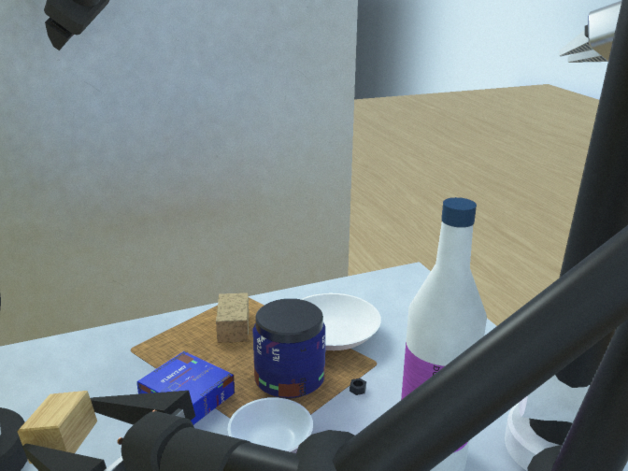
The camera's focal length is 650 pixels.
the block located at (60, 421) or the jar located at (289, 348) in front - the block
sensor-to-bowl located at (272, 423) distance - 75 cm
farthest of the spot at (334, 271) and the nut located at (358, 386) - the spot at (334, 271)
the spot at (404, 306) camera range - 100 cm
depth to the spot at (145, 117) - 115 cm
